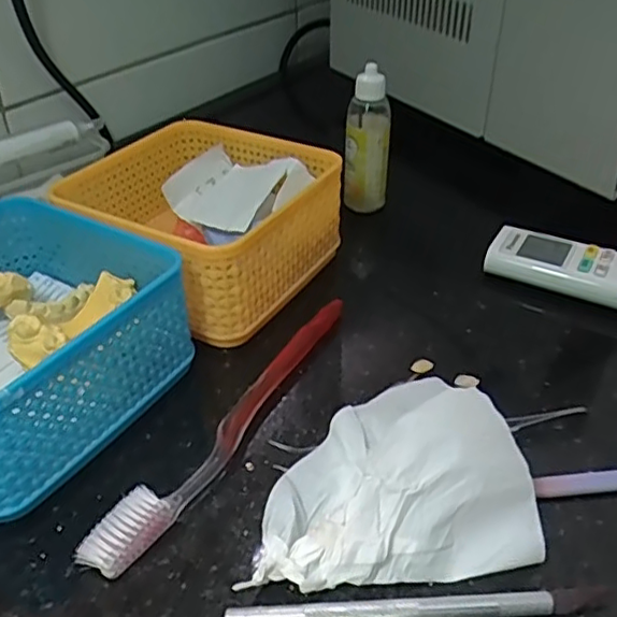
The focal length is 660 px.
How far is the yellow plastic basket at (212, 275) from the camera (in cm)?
39.7
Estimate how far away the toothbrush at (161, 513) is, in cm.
30.5
